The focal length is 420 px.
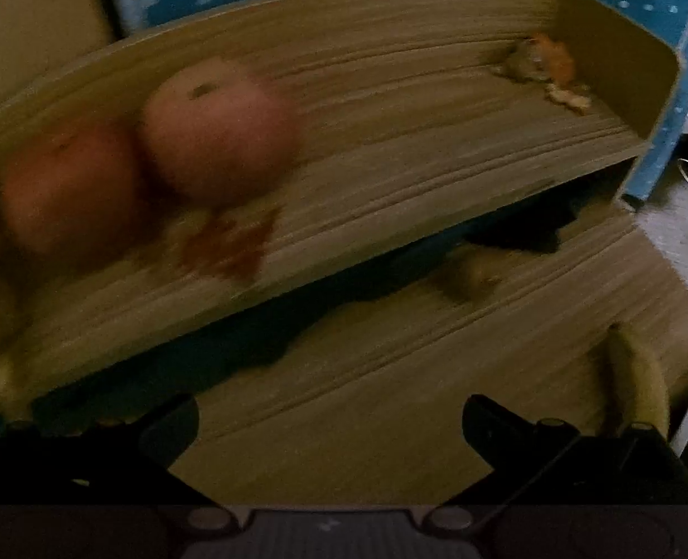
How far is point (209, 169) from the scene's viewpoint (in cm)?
15.1

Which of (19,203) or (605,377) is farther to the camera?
(605,377)

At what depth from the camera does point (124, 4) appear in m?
0.147

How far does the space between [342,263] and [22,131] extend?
166 mm

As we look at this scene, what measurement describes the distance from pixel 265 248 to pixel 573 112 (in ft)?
0.709

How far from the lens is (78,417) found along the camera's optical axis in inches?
6.80

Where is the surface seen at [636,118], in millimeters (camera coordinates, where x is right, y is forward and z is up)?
(203, 217, 113)

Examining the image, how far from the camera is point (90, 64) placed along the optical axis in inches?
5.67

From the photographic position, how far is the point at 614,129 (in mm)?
220

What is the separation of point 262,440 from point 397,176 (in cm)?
14.3

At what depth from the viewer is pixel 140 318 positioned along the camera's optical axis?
15.3 centimetres

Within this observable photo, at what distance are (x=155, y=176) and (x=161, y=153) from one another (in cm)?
1.7

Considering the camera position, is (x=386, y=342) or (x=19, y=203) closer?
(x=19, y=203)

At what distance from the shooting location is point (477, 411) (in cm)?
12.2

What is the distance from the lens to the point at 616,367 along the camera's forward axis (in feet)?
0.620

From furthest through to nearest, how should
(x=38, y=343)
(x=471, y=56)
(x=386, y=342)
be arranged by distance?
(x=471, y=56)
(x=386, y=342)
(x=38, y=343)

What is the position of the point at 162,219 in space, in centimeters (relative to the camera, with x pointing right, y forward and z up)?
(-8.3, 17.6, 2.8)

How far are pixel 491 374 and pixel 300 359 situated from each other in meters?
0.102

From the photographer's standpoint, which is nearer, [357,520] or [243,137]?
[357,520]

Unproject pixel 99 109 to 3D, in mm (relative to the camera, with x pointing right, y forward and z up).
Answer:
(-114, 158, 82)

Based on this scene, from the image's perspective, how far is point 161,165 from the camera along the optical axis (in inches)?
5.93

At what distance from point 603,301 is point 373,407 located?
0.533 feet

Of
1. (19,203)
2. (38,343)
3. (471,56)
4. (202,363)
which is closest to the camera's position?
(19,203)
